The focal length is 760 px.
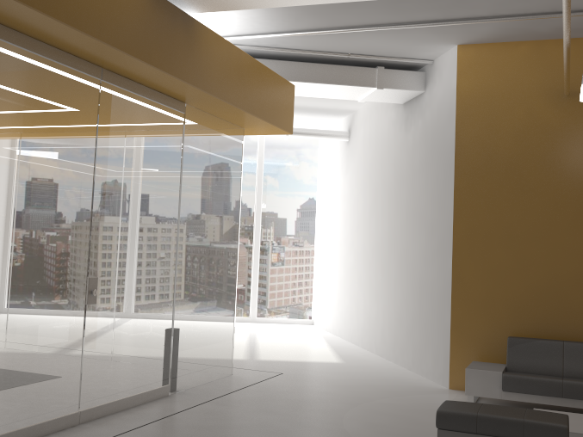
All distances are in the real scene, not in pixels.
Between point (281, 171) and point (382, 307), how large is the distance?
234 inches

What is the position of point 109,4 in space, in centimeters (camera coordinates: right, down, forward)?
(-151, -179, 622)

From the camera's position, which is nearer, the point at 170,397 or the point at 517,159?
the point at 170,397

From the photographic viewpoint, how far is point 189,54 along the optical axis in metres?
7.62

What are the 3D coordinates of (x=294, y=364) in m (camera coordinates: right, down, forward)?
(0.04, 2.15, 11.43)

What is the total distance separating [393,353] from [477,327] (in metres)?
2.49

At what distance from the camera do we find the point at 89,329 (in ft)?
22.9

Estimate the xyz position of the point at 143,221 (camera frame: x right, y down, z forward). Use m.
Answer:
(-1.53, 0.03, 7.84)

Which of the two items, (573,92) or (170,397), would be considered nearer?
(170,397)

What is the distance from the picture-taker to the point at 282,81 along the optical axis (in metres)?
10.2

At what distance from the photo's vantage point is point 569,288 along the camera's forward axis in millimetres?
9620

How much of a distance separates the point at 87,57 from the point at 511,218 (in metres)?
5.80

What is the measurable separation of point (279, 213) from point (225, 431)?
1113cm

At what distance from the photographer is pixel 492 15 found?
8.97m

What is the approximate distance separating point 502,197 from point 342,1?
155 inches

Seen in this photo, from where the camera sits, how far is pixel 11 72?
5.84 metres

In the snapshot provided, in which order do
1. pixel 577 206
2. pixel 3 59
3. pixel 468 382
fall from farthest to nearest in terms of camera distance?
pixel 577 206, pixel 468 382, pixel 3 59

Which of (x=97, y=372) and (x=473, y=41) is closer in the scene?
(x=97, y=372)

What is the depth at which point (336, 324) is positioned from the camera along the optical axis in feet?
52.0

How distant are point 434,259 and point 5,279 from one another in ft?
21.0

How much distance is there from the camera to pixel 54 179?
641 centimetres

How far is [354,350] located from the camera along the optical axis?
13.5 meters

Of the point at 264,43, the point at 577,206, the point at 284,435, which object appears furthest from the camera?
the point at 264,43
